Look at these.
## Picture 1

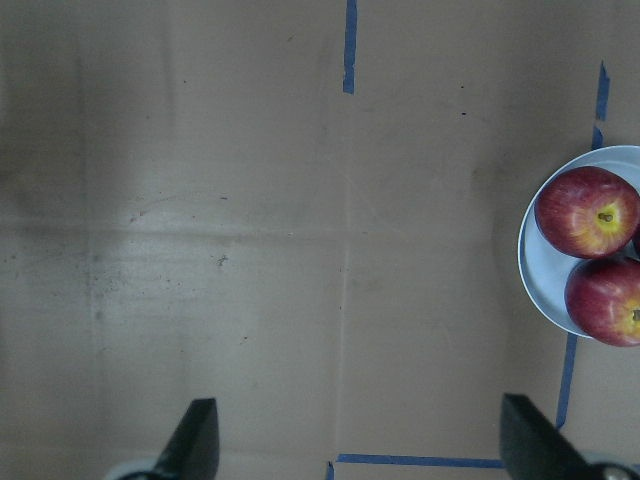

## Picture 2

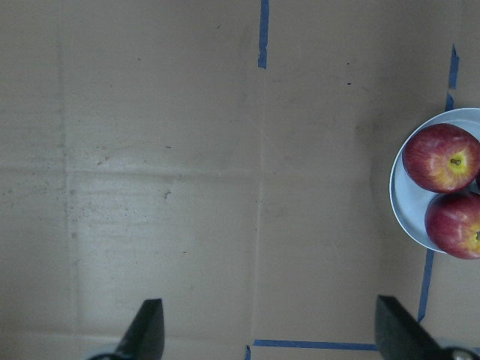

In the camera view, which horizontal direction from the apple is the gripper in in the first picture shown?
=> left
